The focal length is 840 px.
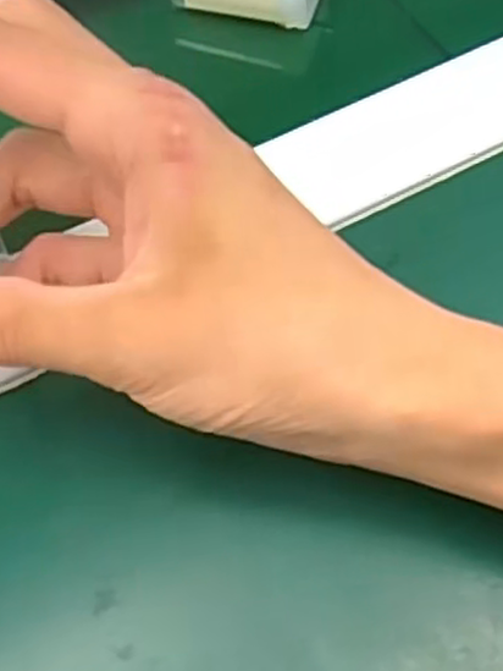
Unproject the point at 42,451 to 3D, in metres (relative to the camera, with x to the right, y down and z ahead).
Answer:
(-0.058, 0.032, 0.233)

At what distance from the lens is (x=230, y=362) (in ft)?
0.597

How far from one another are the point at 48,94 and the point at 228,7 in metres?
0.151

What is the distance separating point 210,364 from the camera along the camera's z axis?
18.3 cm

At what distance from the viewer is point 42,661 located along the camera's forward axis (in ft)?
0.688

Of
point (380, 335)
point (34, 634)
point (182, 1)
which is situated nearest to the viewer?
point (380, 335)

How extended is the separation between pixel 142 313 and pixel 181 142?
37mm

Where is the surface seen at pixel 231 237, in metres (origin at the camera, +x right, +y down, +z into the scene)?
(-0.004, -0.020, 0.184)

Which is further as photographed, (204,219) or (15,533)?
(15,533)

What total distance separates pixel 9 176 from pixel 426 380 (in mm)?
125

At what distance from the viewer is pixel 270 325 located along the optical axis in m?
0.182

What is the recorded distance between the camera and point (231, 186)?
0.187 metres

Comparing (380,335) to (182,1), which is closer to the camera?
(380,335)

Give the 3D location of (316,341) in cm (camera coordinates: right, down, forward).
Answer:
(1.4, 0.2, 18.2)

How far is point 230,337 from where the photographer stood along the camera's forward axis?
182 millimetres

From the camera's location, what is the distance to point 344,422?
185 millimetres

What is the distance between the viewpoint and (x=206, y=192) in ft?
0.606

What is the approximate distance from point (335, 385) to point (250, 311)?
0.95 inches

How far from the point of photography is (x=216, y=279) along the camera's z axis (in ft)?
0.600

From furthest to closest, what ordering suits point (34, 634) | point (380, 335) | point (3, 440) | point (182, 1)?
point (182, 1), point (3, 440), point (34, 634), point (380, 335)

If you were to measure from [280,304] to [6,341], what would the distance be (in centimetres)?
6.5

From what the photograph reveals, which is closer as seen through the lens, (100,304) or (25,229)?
(100,304)

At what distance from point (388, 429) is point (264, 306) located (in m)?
0.038
